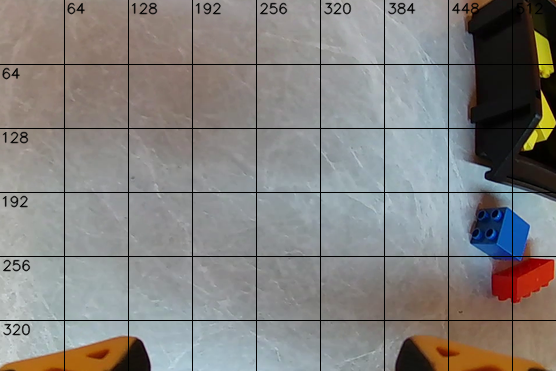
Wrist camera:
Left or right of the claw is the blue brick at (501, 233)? right
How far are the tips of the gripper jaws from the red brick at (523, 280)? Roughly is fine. approximately 11 in
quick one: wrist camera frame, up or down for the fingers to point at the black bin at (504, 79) up
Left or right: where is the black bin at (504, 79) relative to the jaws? right
